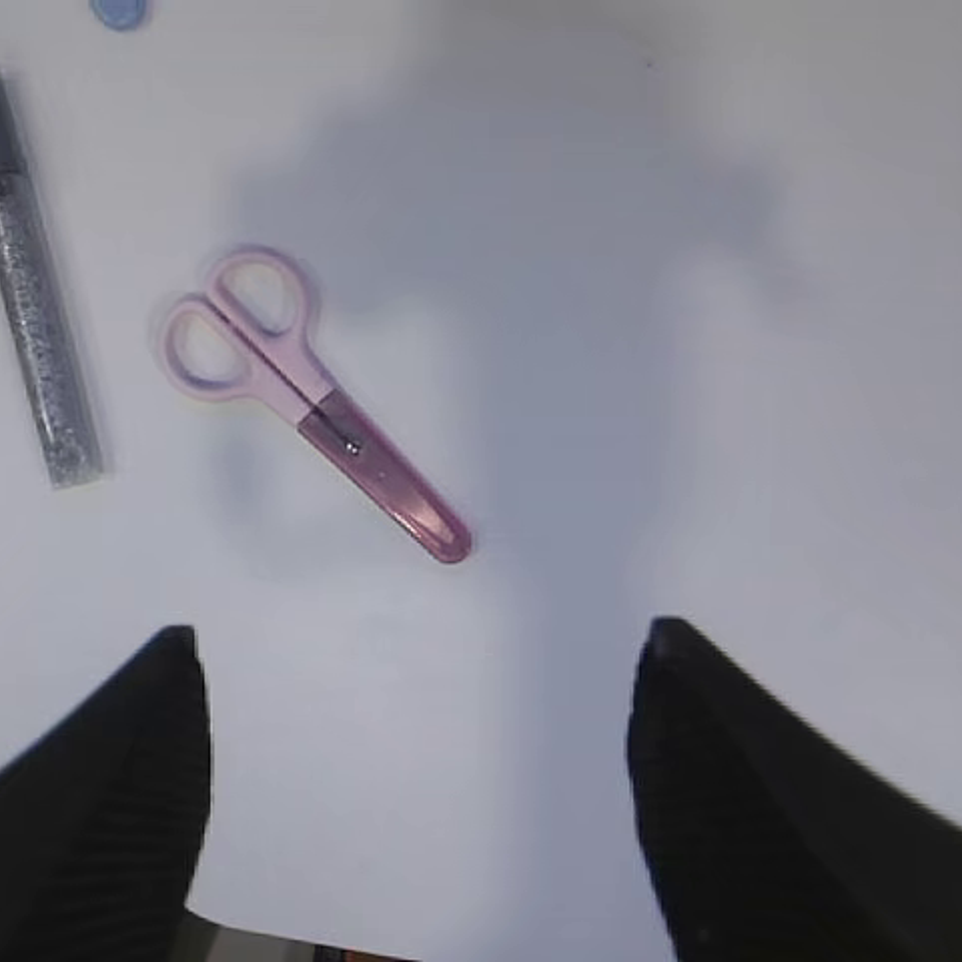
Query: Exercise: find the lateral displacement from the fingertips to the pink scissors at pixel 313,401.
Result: 3.0 cm to the left.
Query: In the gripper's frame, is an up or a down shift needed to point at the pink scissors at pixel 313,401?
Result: Down.
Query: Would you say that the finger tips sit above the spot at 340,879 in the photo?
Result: Yes.
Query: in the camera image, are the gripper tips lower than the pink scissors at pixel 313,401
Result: Yes.
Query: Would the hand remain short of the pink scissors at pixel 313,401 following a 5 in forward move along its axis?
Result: Yes.
